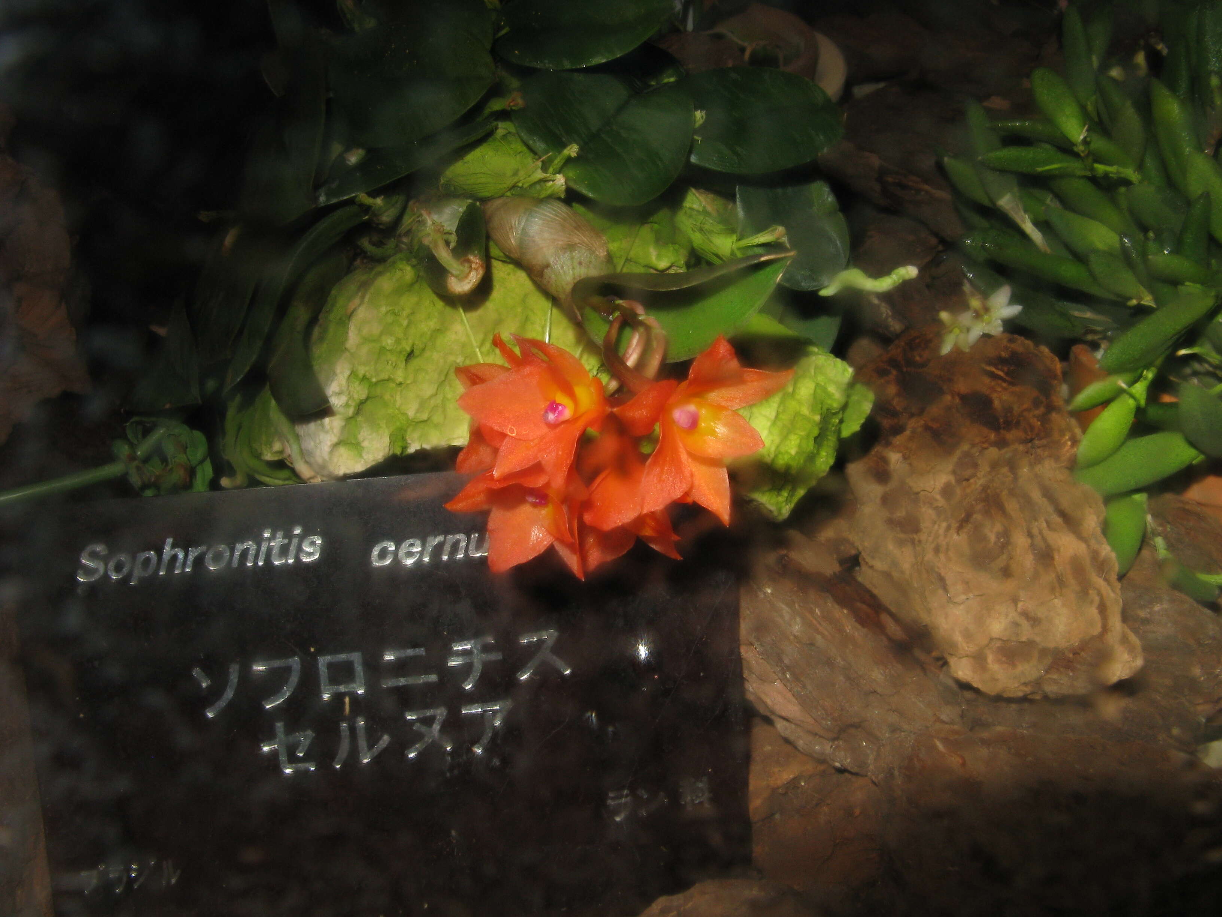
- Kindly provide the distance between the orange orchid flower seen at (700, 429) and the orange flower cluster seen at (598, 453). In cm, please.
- My estimate is 1.7 cm.
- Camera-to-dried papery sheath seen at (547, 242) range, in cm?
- The dried papery sheath seen at (547, 242) sits about 14.4 cm away.
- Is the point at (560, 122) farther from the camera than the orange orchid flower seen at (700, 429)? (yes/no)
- yes
